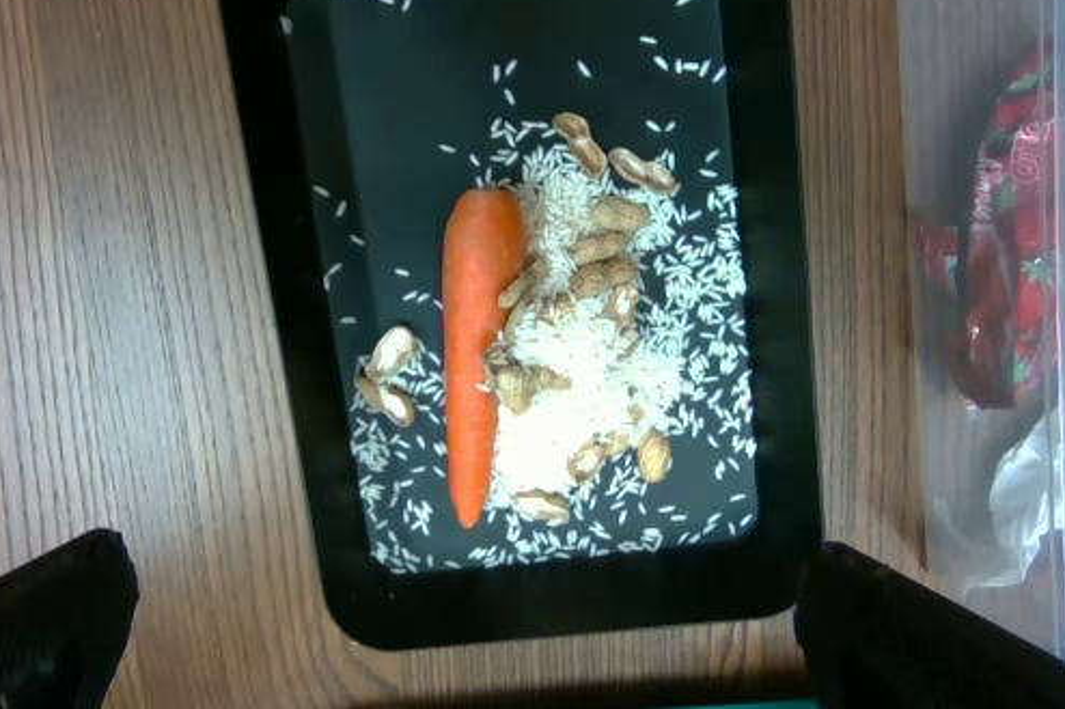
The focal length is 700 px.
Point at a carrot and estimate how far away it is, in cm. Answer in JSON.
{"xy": [475, 354], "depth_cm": 26.3}
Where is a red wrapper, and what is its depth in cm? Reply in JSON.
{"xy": [1027, 227], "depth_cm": 22.7}
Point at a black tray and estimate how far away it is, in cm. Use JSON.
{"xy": [294, 257], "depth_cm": 28.0}
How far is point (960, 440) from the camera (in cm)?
28.4
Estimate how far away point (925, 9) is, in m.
0.26
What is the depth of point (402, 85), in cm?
27.3
